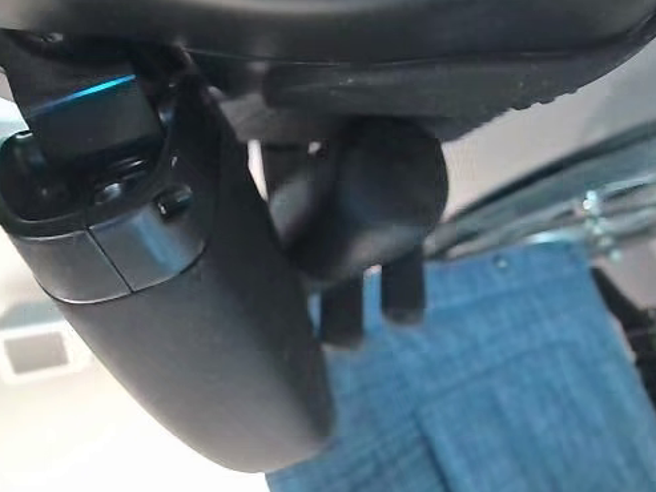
Let me know the depth of point 338,148.
Answer: 7.9 centimetres
Give me the depth of point 417,218.
Answer: 7.7 centimetres
What depth would a depth sensor at the camera report for point 342,216?
Answer: 7.7 centimetres
Is point 314,12 nearer the camera than point 208,338 is? True or false?
Answer: true
From this vantage point, how far off is point 96,51?
Answer: 4.7 centimetres
depth of point 298,430
Answer: 8.9 centimetres
